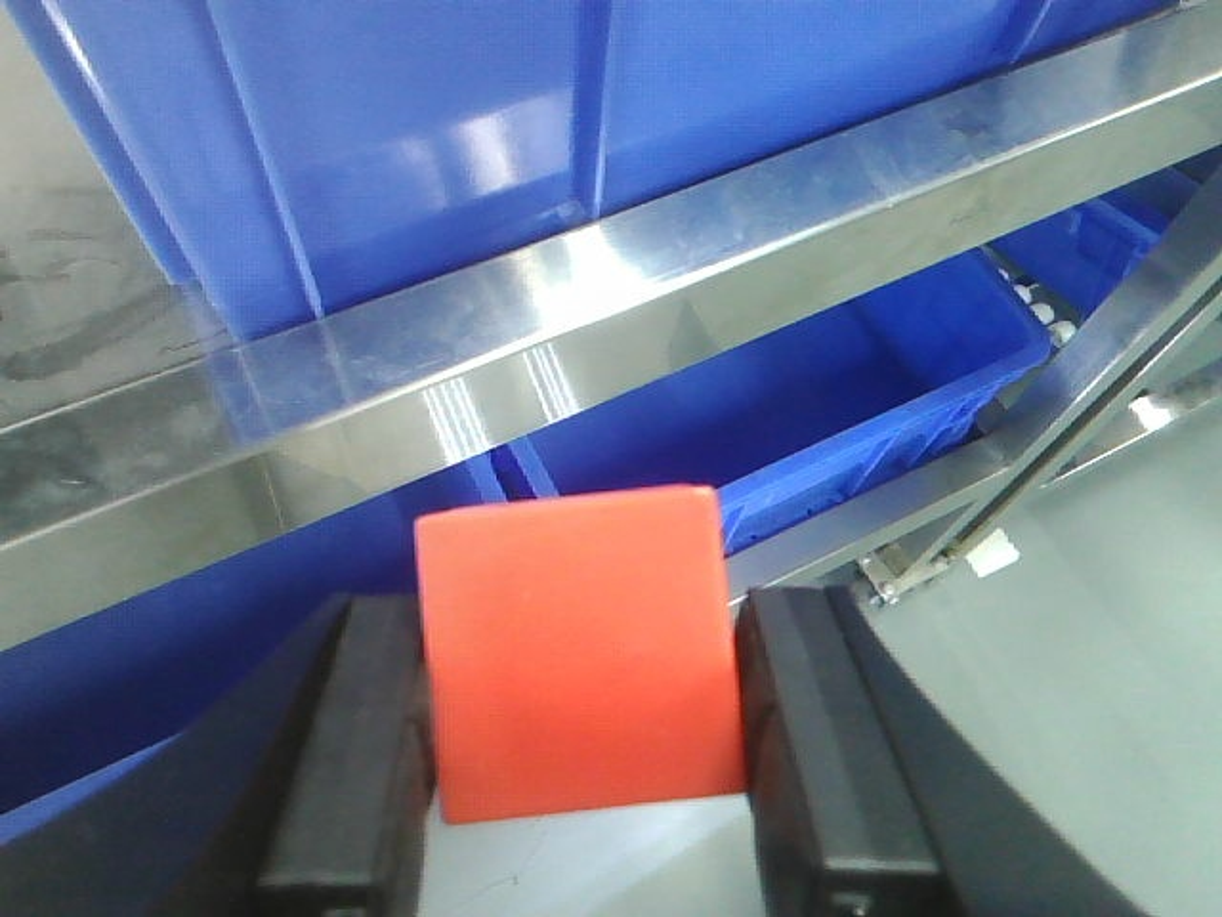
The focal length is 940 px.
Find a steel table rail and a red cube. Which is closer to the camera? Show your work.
Steel table rail: pixel (575, 316), depth ~ 31.1 cm
Red cube: pixel (575, 652), depth ~ 10.8 cm
Depths: 10.8 < 31.1
Closer: red cube
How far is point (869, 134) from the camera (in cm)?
35.8
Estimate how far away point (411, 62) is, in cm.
25.4
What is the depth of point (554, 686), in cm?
10.8
